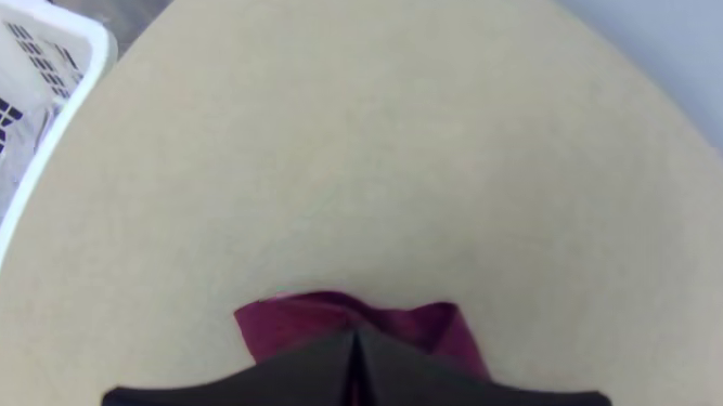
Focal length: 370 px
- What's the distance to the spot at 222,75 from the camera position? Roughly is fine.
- Roughly 21 centimeters from the viewpoint.
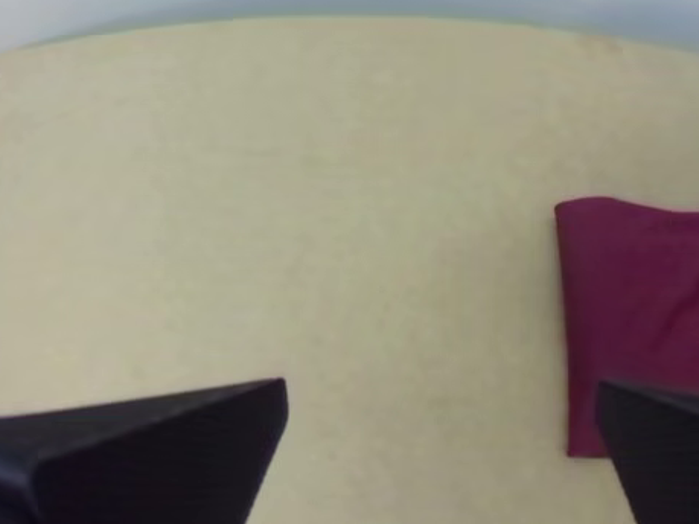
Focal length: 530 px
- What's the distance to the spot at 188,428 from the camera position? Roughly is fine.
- Roughly 7 centimeters from the viewpoint.
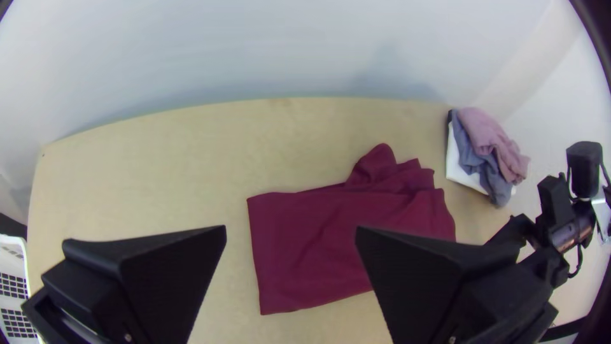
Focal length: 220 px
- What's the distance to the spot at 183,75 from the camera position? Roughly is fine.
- Roughly 32 centimeters from the viewpoint.
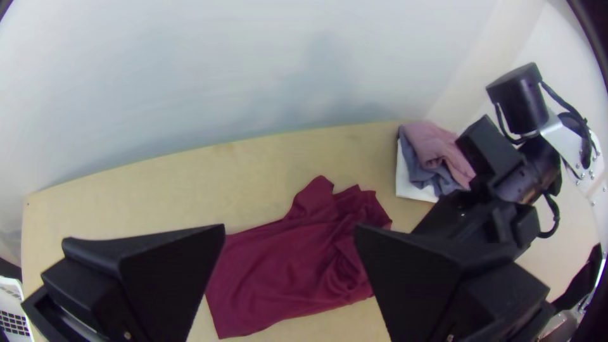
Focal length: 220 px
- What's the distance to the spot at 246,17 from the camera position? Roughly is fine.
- Roughly 26 centimeters from the viewpoint.
